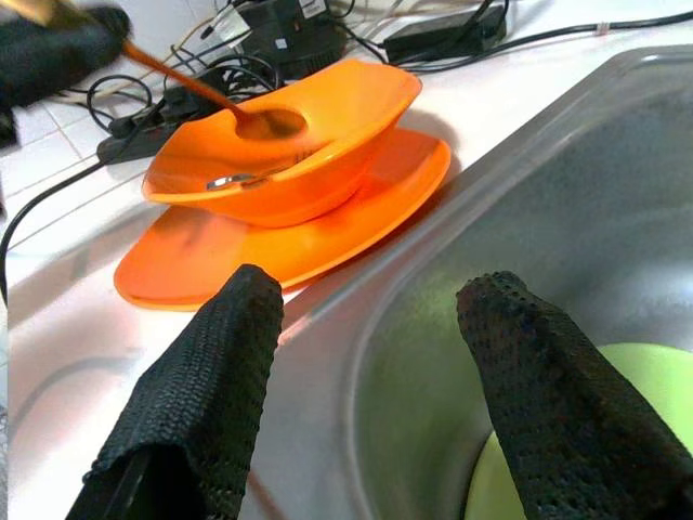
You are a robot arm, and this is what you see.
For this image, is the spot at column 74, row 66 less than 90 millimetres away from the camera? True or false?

false

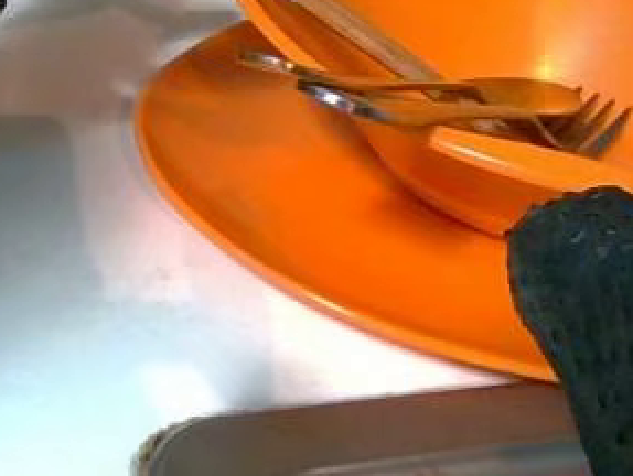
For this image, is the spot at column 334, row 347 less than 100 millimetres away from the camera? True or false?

false

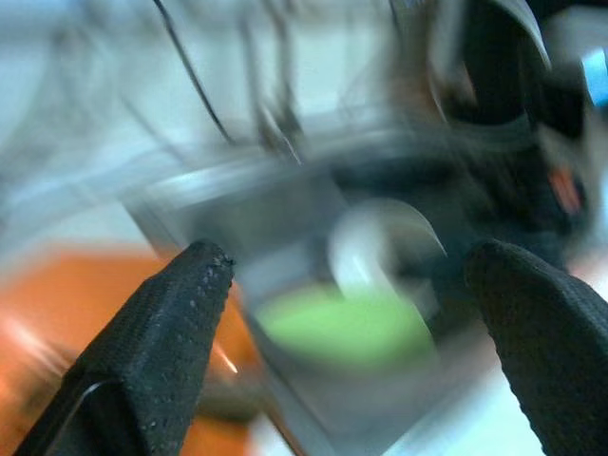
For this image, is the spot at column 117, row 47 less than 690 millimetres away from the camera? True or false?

true

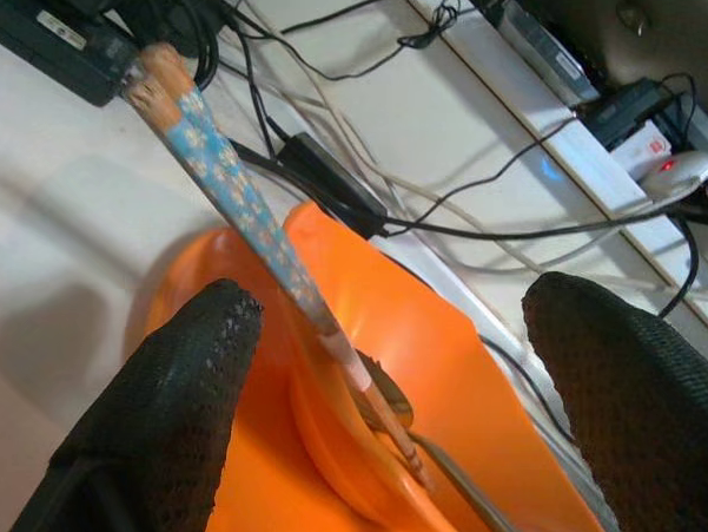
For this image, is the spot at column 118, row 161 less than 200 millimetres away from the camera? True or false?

false

